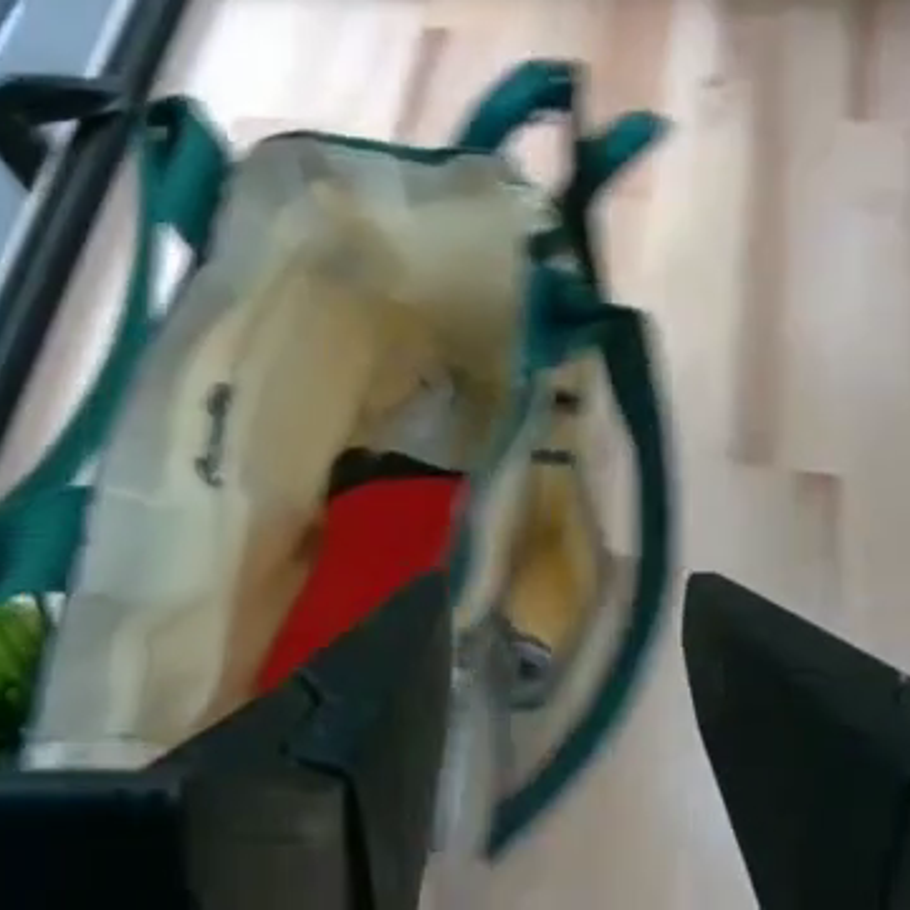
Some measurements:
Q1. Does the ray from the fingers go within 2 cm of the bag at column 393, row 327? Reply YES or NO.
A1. NO.

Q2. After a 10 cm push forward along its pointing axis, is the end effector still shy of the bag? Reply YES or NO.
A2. YES.

